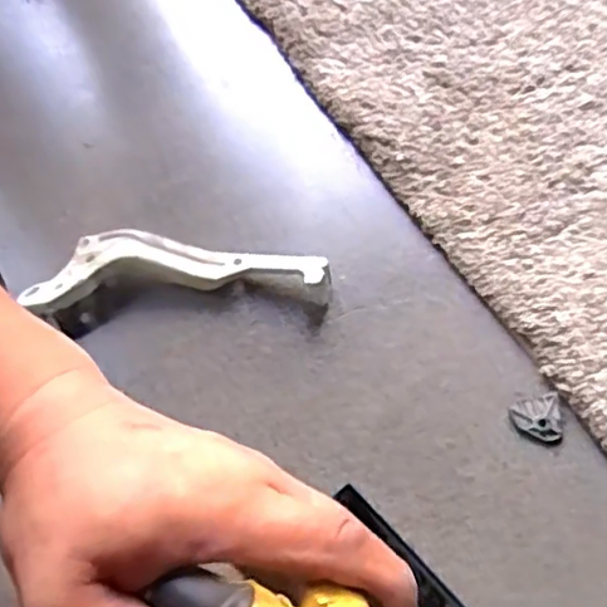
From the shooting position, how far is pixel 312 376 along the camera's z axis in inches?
28.41

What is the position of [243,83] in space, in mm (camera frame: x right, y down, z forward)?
(-72, -263, 897)

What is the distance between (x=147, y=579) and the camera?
25.1 centimetres

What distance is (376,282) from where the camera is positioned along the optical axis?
77.3 cm

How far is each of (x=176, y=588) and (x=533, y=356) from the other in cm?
53.8

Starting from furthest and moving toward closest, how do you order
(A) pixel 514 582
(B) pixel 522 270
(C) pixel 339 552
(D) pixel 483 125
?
(D) pixel 483 125
(B) pixel 522 270
(A) pixel 514 582
(C) pixel 339 552

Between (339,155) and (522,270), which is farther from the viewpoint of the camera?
(339,155)

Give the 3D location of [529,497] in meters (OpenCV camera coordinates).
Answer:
(0.202, 0.172, 0.665)

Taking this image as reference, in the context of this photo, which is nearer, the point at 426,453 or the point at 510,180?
the point at 426,453

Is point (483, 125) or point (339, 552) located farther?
point (483, 125)

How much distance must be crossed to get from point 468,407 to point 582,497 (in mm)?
126

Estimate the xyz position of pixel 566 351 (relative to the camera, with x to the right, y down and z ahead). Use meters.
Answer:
(0.249, 0.045, 0.704)

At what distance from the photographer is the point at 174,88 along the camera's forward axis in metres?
0.906

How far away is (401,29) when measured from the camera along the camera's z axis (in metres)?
0.904

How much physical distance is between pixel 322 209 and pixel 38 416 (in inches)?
22.66

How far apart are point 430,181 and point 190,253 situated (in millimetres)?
266

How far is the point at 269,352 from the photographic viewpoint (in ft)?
2.447

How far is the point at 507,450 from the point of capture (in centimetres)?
68.6

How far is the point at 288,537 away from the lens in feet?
0.813

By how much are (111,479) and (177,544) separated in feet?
0.109

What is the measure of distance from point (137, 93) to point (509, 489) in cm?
62.0

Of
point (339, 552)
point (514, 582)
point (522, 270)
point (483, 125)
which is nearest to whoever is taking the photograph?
point (339, 552)

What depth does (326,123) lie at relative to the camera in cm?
86.8
